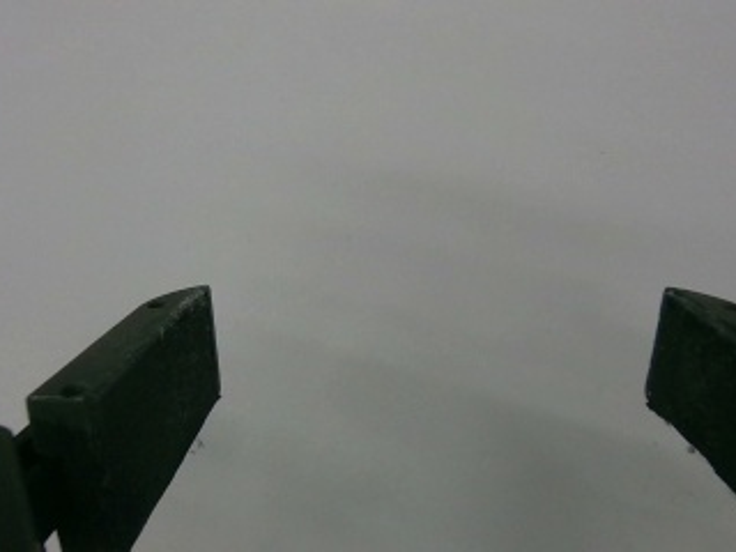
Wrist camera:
Tell me how far into the scene the spot at pixel <332, 146> sits, measured from the camera. 0.177 meters.
need distance the spot at pixel <341, 332> to the spot at pixel <339, 440> 0.029 meters.
how far away is the spot at pixel <332, 146> from the spot at pixel <311, 472> 0.110 meters.
Along the viewing direction, how far away is the spot at pixel <339, 440>? 0.121 meters.
